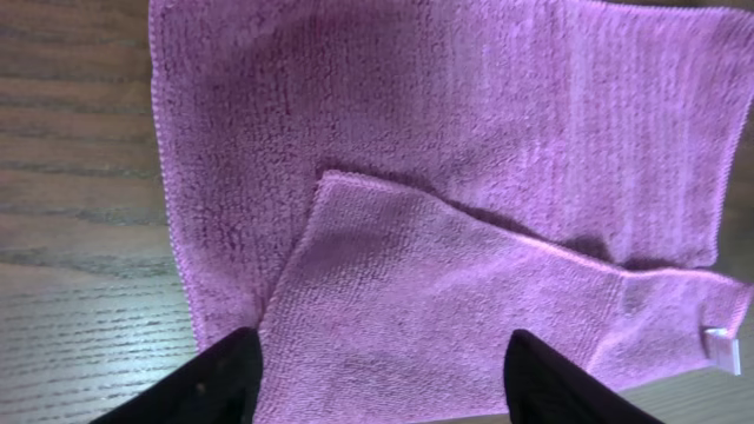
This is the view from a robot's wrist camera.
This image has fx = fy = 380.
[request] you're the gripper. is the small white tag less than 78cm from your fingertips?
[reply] yep
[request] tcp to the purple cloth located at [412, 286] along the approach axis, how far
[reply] 7.6cm
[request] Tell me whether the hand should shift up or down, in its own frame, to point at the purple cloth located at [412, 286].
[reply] down
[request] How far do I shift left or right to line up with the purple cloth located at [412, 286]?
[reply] right 1.6cm
